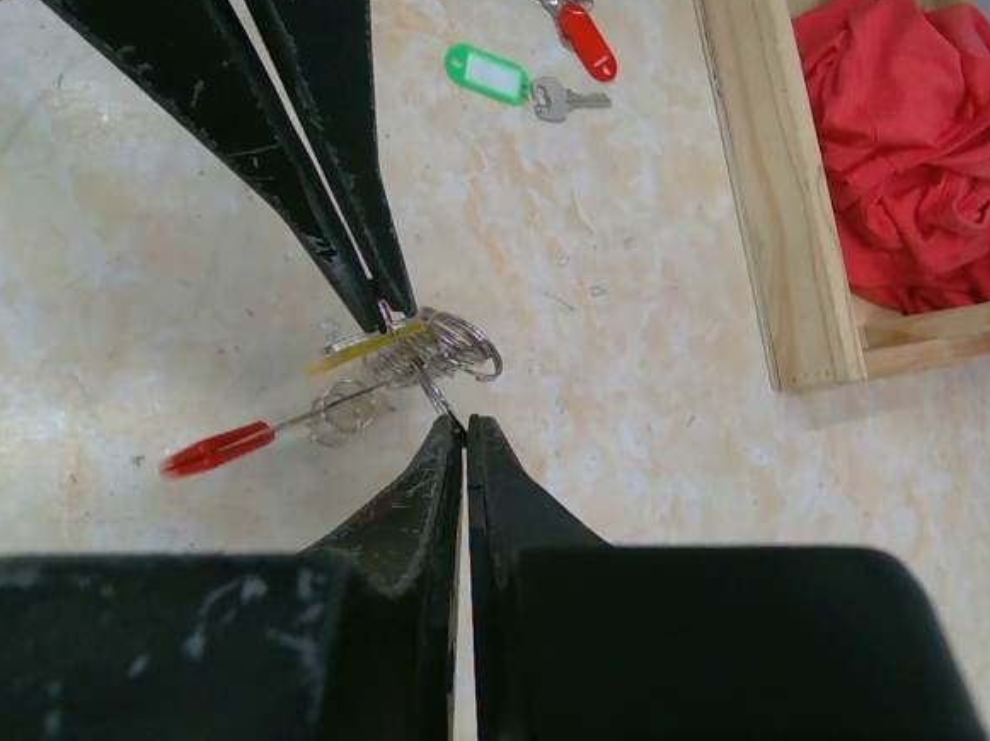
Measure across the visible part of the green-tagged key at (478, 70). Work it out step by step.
Physical size ~ 4.6 cm
Opposite edges: (447, 58), (527, 90)
Apparent size = sqrt((527 - 447)**2 + (90 - 58)**2) = 86 px
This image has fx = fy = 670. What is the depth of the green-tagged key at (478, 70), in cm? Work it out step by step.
Distance from the camera = focal length * physical size / apparent size = 670 * 4.6 / 86 = 35.8 cm
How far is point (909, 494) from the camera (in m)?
0.449
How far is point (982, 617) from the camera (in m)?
0.465
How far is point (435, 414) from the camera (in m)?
0.306
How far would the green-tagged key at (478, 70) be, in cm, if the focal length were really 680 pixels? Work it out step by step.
Distance from the camera = focal length * physical size / apparent size = 680 * 4.6 / 86 = 36.4 cm
